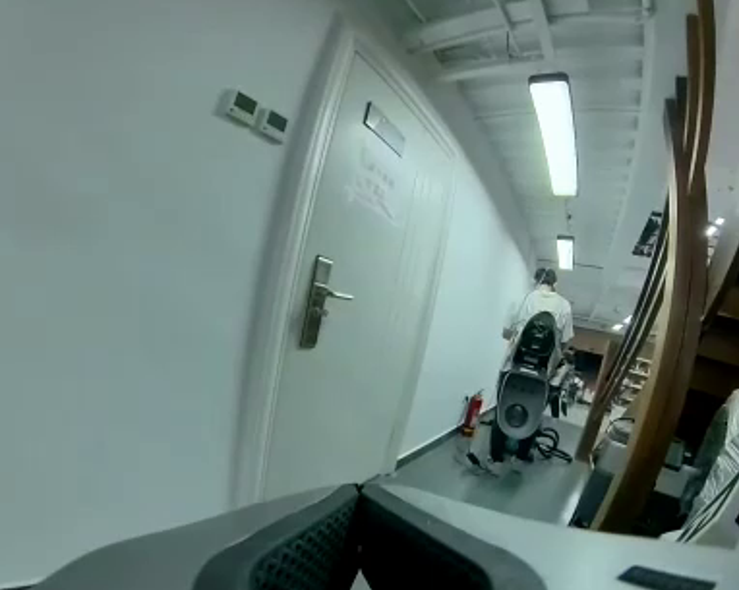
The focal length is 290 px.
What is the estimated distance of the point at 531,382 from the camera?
219.7cm

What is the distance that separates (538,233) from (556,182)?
236.9 cm

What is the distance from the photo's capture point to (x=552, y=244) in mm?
4451

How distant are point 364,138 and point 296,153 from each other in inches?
16.42

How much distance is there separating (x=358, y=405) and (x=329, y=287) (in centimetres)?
69.7

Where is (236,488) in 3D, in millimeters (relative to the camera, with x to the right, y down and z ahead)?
(-535, 762, 942)

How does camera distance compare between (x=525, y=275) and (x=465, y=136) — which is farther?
(x=525, y=275)

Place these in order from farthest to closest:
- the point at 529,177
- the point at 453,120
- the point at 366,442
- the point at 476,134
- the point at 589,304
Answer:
1. the point at 589,304
2. the point at 529,177
3. the point at 476,134
4. the point at 453,120
5. the point at 366,442

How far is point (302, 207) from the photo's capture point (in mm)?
1057

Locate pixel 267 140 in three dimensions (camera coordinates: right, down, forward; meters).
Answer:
(-0.336, -0.538, 0.937)

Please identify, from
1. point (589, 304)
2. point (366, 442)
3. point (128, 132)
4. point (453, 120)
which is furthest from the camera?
point (589, 304)

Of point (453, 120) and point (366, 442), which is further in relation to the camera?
point (453, 120)

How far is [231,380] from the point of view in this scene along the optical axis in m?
0.918

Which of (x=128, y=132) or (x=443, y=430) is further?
(x=443, y=430)

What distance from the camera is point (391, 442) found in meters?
1.865

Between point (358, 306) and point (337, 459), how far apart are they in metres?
0.852

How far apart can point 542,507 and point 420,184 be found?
2.473m

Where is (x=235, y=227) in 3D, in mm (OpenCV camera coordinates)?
(-424, -226, 888)

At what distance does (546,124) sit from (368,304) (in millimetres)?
1666

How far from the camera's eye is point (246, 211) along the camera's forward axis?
0.915m

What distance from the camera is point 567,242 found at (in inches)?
135.63

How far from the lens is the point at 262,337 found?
990mm

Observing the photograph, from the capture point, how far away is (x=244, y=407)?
96.3cm
